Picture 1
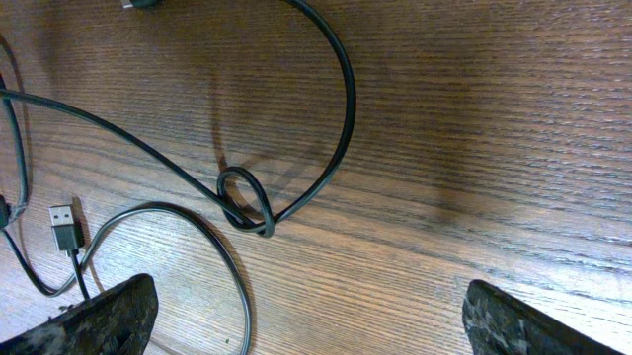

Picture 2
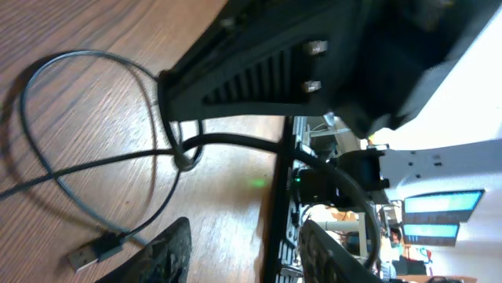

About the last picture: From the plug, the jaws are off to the right as seen in the photo.
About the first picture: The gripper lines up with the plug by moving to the left.
